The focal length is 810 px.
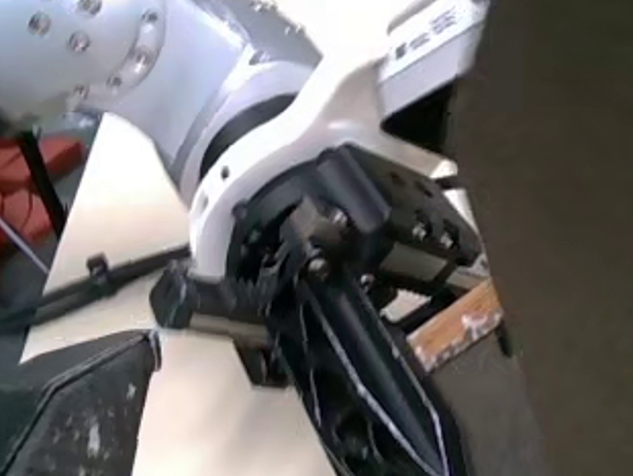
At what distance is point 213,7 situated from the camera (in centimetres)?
24.7

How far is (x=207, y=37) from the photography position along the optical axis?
0.242 meters

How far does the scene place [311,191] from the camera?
0.597 feet

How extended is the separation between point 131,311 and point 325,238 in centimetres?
18.6

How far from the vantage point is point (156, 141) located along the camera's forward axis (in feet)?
0.839

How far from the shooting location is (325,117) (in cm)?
19.2

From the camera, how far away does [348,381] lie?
14.9 cm

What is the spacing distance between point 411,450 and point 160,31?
15.7 cm

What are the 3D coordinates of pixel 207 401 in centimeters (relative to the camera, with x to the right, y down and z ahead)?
(-3.8, 5.8, 28.6)

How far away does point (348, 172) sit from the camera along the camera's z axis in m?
0.182

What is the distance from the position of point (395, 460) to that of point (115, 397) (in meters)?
0.064

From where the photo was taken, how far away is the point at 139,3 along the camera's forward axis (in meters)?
0.237

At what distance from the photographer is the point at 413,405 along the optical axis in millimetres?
136

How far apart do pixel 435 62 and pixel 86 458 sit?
136mm

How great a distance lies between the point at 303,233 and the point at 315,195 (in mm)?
12

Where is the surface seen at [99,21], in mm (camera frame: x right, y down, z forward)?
(-61, -61, 234)

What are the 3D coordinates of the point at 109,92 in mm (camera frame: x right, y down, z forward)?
(-62, -43, 248)
